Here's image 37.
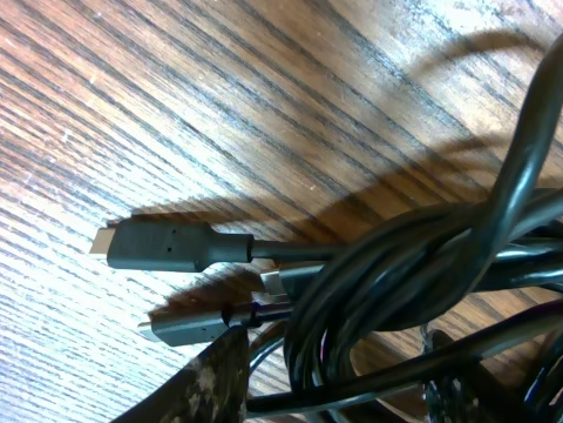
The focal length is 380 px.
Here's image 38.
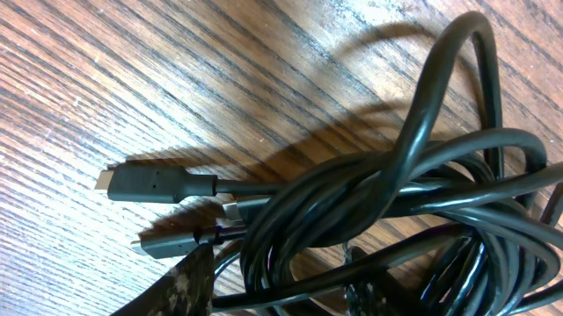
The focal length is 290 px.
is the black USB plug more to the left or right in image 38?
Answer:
left
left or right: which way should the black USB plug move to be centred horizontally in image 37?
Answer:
right
